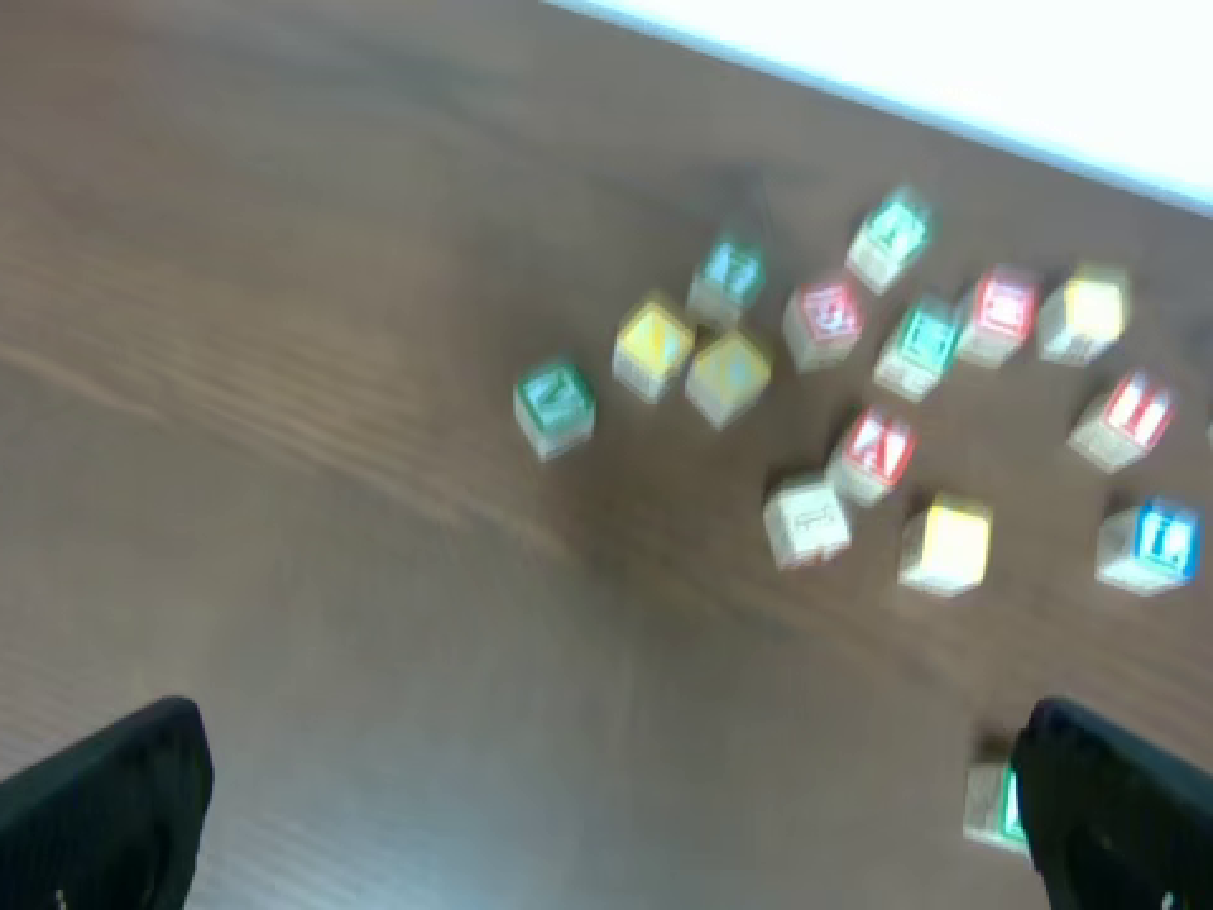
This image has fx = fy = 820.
depth to the block located at 557,408 = 16 inches
the yellow cube located at 658,337 camera distance = 16 inches
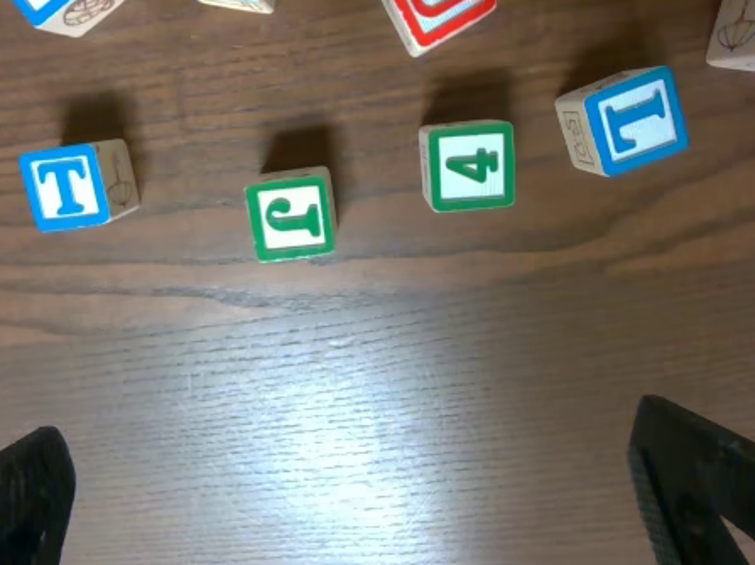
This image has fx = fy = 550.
depth to the block located at 78,176 = 8 inches
the cube located at 622,118 camera distance = 7 inches
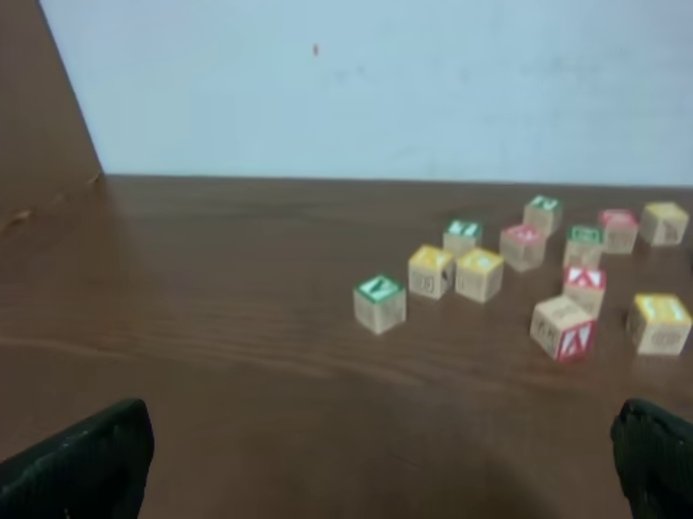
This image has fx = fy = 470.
depth to the yellow cube located at 430,267 = 15 inches
